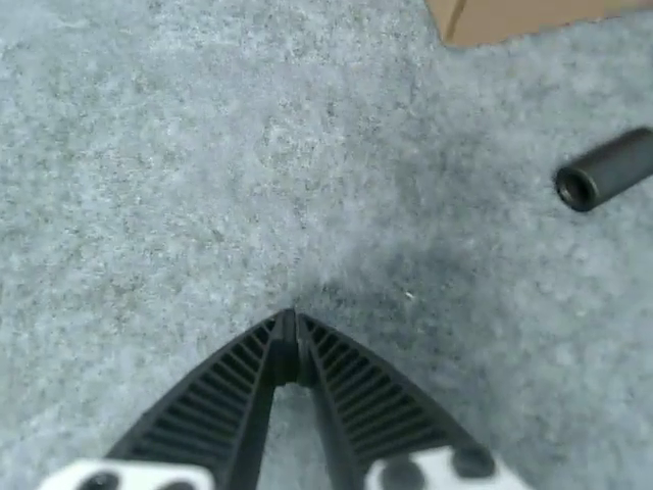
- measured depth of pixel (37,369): 0.147 m
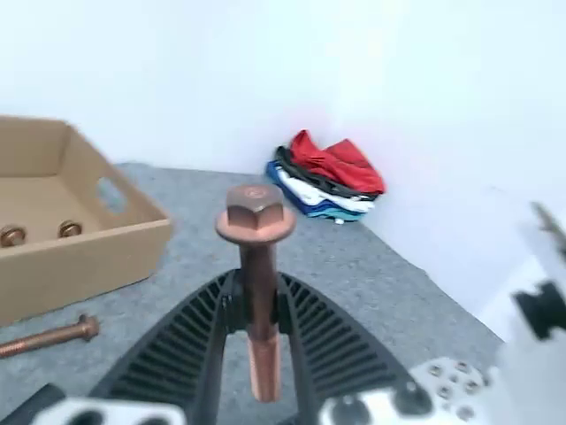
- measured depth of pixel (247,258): 0.114 m
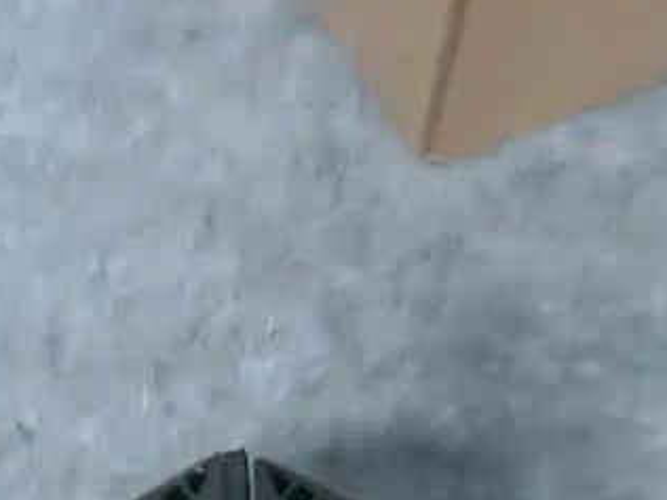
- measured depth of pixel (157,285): 0.214 m
